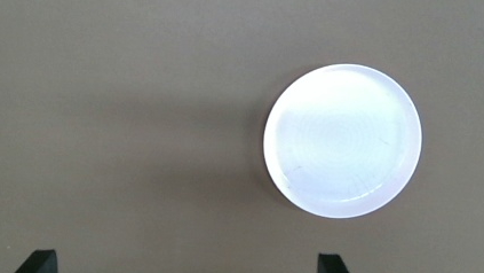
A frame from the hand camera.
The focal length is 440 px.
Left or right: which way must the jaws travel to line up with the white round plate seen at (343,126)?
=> Right.
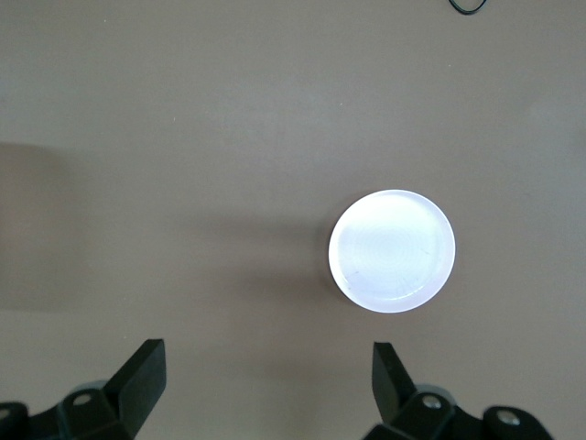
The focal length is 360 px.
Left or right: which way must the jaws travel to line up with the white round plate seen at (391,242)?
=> Right.
